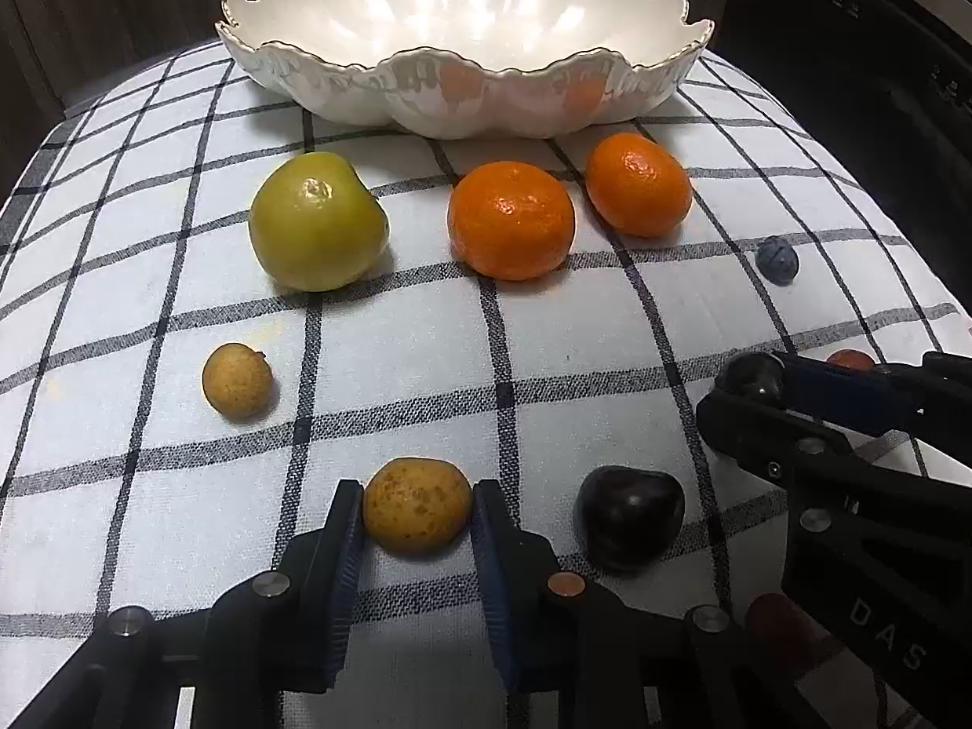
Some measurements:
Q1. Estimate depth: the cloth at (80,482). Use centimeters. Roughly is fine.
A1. 13 cm

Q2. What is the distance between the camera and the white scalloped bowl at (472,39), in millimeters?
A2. 285 mm

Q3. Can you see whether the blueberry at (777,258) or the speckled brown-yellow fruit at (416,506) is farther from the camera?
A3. the blueberry

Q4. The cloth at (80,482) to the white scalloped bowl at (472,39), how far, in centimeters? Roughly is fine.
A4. 35 cm

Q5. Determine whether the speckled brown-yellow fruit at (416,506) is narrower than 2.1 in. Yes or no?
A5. yes

